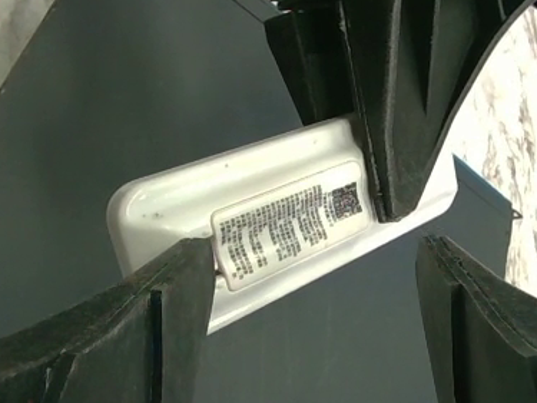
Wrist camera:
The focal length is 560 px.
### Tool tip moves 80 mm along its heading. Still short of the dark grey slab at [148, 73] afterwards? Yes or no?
Yes.

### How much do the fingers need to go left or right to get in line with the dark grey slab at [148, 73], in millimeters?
103 mm left.

